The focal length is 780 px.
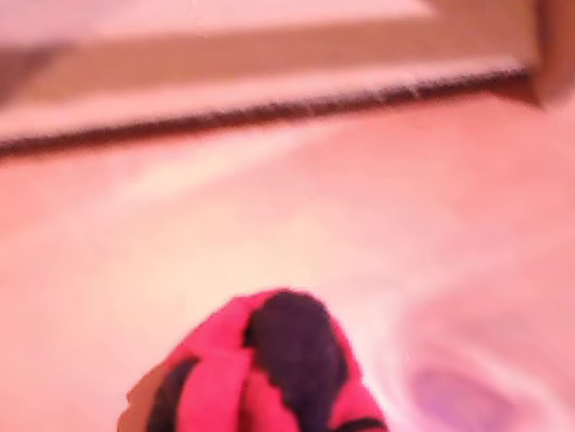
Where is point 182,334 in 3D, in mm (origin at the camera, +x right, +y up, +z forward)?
(-22, -25, 161)

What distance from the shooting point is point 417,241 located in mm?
181

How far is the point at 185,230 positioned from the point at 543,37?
0.098 meters

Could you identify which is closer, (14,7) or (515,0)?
(14,7)

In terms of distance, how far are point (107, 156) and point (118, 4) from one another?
33mm

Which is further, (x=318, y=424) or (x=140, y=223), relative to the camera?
(x=140, y=223)

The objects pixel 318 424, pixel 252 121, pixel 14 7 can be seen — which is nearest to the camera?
pixel 318 424

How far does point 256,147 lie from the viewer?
0.186 meters

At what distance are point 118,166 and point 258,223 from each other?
0.035 metres

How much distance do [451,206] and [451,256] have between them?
0.043 ft

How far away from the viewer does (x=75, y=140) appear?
17.9 cm

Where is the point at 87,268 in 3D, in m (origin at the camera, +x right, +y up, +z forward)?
(-0.043, -0.011, 0.165)

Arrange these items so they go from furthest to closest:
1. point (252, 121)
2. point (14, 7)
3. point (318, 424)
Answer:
point (252, 121)
point (14, 7)
point (318, 424)

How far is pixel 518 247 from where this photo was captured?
185 millimetres

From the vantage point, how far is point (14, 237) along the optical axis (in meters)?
0.165

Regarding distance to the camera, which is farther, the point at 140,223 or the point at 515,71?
the point at 515,71

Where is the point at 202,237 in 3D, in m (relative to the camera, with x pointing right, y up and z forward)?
(-0.019, -0.005, 0.173)

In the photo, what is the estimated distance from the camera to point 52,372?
153mm

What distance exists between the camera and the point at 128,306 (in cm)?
16.2

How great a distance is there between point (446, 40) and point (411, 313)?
65 millimetres

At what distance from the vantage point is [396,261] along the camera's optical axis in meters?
0.178

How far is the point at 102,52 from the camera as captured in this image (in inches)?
6.61

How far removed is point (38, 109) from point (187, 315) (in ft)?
0.179
